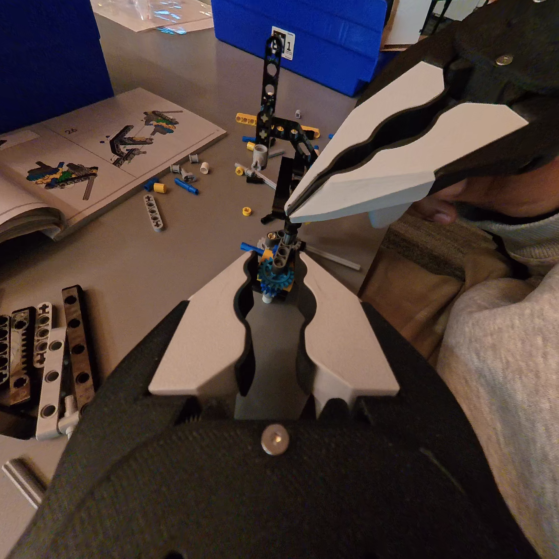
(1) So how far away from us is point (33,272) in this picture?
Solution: 14.9 centimeters
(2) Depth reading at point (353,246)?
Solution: 20.8 centimeters
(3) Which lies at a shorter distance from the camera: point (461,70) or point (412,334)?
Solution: point (461,70)
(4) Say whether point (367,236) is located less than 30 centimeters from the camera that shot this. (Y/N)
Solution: Y
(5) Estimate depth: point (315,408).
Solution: 13.7 centimeters
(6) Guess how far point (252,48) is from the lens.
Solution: 38.4 centimeters
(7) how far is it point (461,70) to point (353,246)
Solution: 12.1 centimeters
